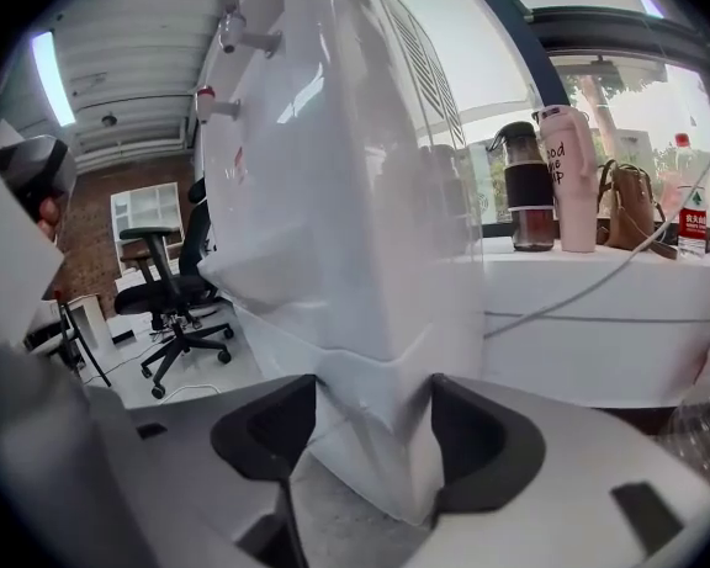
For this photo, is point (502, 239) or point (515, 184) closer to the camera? point (515, 184)
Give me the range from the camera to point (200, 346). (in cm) 86.3
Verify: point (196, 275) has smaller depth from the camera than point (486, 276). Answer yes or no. no
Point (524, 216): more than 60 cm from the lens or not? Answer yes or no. no
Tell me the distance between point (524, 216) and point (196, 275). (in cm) 129.0
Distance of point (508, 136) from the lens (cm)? 22.2
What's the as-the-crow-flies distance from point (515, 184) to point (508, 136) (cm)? 9.4
